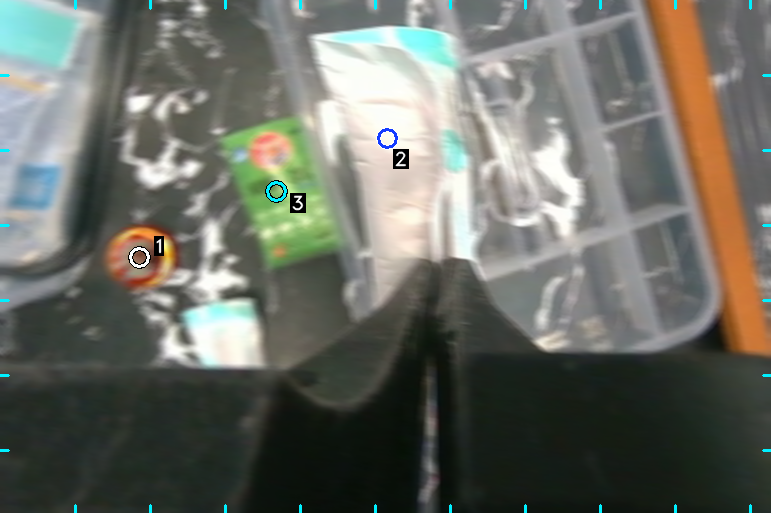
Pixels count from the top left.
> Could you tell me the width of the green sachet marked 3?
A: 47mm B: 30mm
B
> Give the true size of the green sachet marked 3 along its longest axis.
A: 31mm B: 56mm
B
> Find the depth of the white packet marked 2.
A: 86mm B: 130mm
B
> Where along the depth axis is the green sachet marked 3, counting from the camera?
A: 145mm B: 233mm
B
